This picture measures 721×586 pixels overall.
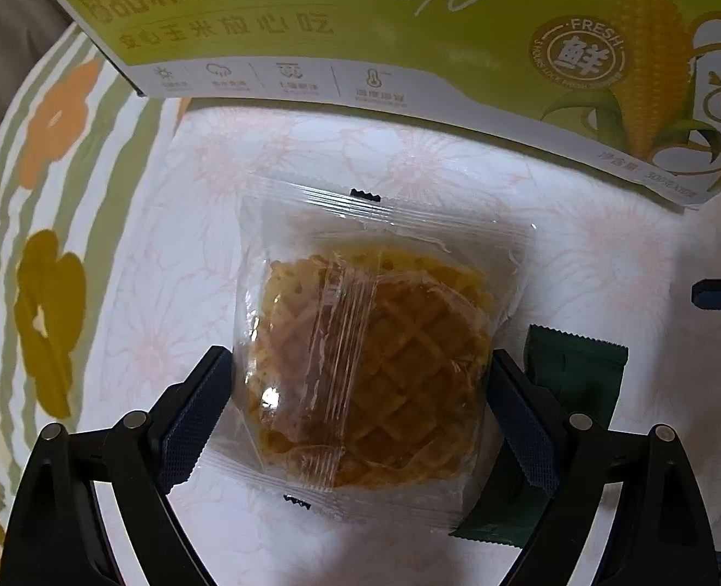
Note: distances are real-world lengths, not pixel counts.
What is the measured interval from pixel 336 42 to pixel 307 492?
6.17 inches

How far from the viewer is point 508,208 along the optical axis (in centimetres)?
12.2

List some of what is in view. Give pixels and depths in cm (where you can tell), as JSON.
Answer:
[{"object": "green corn box", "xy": [414, 36], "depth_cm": 7.2}, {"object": "clear-wrapped waffle", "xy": [376, 363]}]

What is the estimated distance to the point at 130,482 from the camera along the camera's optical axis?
0.167ft

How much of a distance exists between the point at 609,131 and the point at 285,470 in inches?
6.48

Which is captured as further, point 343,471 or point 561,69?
point 343,471

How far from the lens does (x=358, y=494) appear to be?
10.9cm

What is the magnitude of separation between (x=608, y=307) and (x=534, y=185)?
62mm

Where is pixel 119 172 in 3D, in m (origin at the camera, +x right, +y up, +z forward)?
(-0.344, 0.162, 0.362)

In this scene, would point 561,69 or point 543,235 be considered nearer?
point 561,69

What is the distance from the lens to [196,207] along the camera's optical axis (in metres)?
0.137

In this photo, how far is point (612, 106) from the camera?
0.069 metres

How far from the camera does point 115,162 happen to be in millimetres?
365

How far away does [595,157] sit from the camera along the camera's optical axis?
0.330ft

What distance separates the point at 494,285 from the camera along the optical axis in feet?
0.383

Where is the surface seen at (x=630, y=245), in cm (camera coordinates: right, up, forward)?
(12.3, 1.8, 11.5)

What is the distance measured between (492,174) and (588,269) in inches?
2.28

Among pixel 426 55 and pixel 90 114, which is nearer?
pixel 426 55
